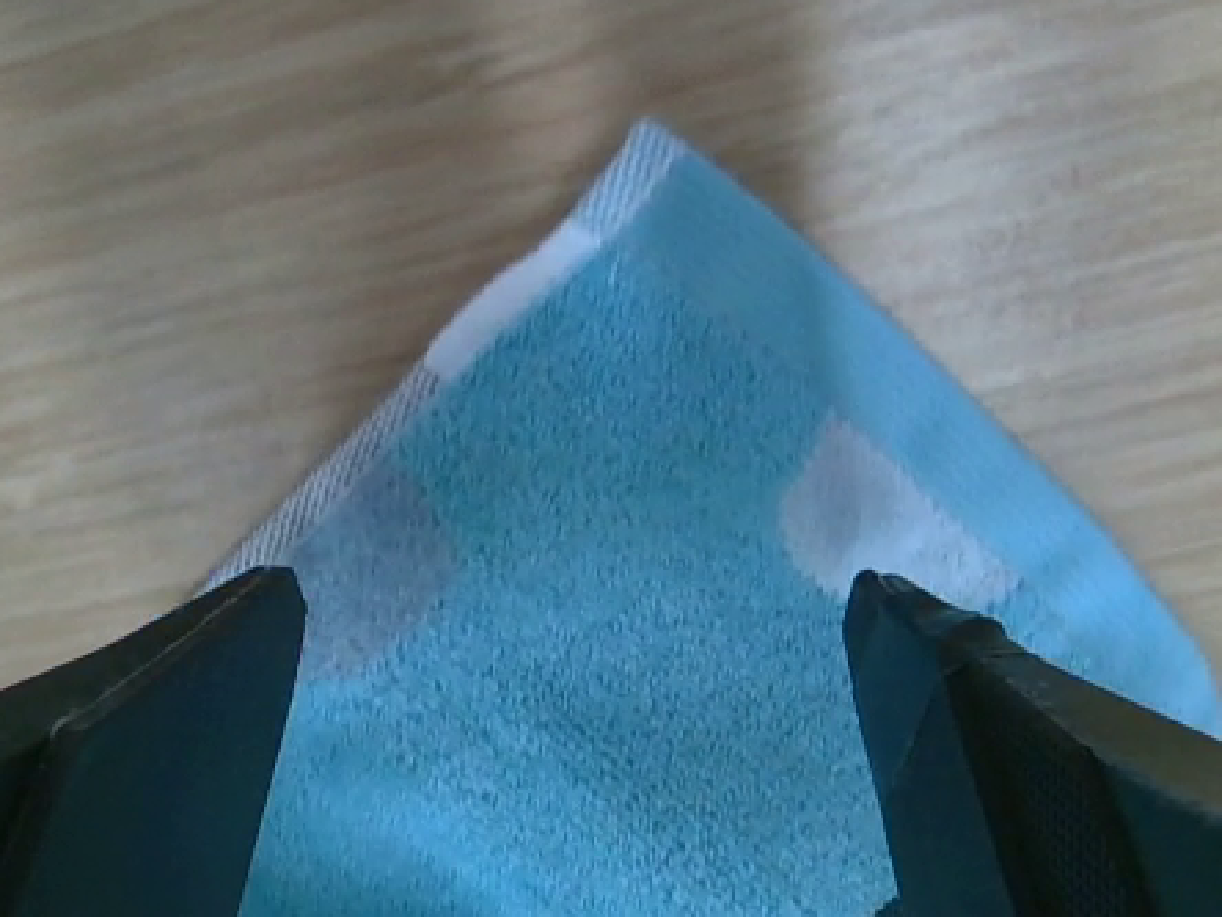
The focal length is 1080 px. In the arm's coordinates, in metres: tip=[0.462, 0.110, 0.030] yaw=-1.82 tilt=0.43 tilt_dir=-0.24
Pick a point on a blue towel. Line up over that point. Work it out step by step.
Blue towel: at (573, 879)
Going straight down, the gripper lands at: (569, 552)
Offset right in the image ≈ 0.001 m
Offset up in the image ≈ -0.058 m
Image right, in the arm's axes = (cos(yaw), sin(yaw)) = (cos(-1.82), sin(-1.82)) = (-0.247, -0.969)
Image up, in the arm's axes = (-sin(yaw), cos(yaw)) = (0.969, -0.247)
Move = offset right · image right + offset up · image up = 0.001 · (-0.247, -0.969) + (-0.058) · (0.969, -0.247) = (-0.056, 0.013) m
Goal = tip + move = (0.462, 0.110) + (-0.056, 0.013) = (0.406, 0.123) m
Distance to move = √((-0.056)² + 0.013²) = 0.057 m
Already lined up (within 0.02 m)? 0.057 ≥ 0.02, so no
